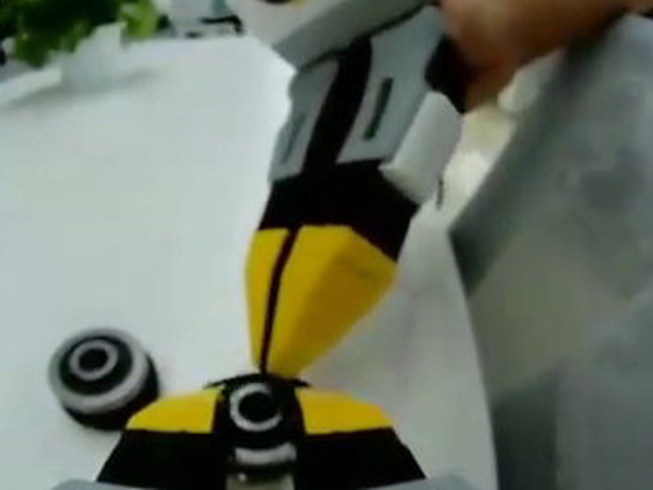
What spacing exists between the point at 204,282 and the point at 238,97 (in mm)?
430

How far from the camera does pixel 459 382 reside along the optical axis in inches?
6.40

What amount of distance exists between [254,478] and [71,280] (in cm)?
15.2

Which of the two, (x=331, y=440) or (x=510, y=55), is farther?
(x=510, y=55)

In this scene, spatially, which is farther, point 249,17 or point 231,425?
point 249,17

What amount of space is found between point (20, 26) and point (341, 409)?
32.03 inches

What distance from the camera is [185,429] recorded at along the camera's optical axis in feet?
0.268

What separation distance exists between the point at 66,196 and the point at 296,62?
22.7cm

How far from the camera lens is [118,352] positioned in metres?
0.131

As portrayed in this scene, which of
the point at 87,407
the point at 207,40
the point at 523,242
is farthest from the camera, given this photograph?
the point at 207,40

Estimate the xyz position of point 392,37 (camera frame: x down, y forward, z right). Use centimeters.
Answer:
(-7.4, 12.6, 2.7)

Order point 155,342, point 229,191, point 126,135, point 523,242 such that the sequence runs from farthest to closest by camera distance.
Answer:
point 126,135 > point 229,191 > point 523,242 > point 155,342

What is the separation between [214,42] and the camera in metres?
1.351

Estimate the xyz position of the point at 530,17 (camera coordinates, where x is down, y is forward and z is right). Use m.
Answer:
(-0.113, 0.158, 0.115)

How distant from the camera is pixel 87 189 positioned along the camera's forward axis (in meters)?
0.275

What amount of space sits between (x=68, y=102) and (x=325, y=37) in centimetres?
61.2

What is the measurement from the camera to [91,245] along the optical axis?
8.39 inches

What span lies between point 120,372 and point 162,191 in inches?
7.48

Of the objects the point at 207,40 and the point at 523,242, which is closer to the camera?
the point at 523,242

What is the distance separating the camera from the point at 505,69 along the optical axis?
17.1 cm

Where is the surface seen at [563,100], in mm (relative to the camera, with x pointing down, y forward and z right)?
(-86, 204, 158)

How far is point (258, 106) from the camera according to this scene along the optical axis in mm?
505

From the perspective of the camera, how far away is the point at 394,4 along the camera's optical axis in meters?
0.119
